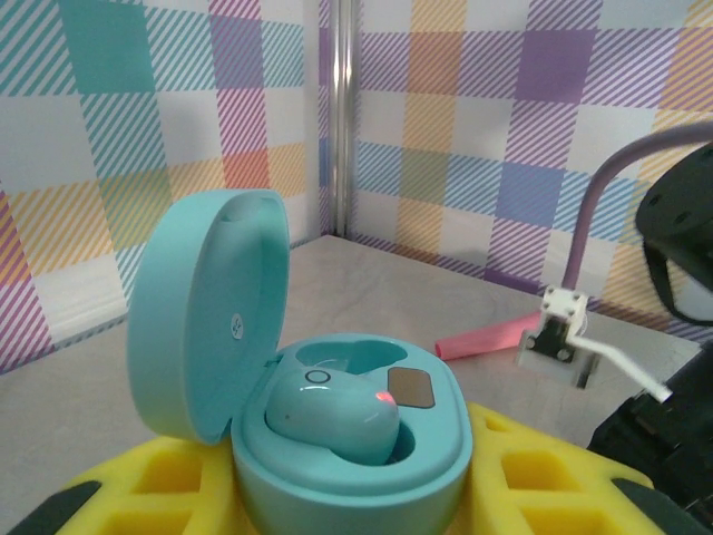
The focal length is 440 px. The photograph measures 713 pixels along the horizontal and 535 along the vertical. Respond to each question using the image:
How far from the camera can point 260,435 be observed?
64 millimetres

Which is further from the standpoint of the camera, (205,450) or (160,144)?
(160,144)

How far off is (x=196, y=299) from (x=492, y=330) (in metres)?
0.448

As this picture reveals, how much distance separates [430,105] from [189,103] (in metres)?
0.367

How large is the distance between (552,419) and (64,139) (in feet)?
1.815

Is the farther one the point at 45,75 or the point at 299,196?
the point at 299,196

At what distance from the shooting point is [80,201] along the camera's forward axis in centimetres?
47.5

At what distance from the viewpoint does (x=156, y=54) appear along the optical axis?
50.2 centimetres

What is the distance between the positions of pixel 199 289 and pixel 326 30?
75.9 centimetres

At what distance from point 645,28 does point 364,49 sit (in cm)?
40.0

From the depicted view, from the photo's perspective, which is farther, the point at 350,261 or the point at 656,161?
the point at 350,261

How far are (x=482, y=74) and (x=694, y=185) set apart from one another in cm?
51.7

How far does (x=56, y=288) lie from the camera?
1.562 ft

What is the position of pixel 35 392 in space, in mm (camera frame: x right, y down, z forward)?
(-298, 117, 410)

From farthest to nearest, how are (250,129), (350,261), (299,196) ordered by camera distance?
(299,196)
(350,261)
(250,129)

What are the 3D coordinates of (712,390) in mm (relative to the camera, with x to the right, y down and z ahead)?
(167, 56, 200)

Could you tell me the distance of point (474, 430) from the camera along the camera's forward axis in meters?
0.073

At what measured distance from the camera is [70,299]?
1.613 ft

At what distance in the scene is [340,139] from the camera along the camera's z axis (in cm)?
78.9

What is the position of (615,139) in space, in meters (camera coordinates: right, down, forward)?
(0.349, -0.170, 0.569)

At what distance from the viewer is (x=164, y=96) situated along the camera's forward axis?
52.3cm

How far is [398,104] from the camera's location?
731mm

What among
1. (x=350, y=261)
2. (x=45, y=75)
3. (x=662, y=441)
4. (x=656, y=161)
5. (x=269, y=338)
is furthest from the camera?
(x=350, y=261)
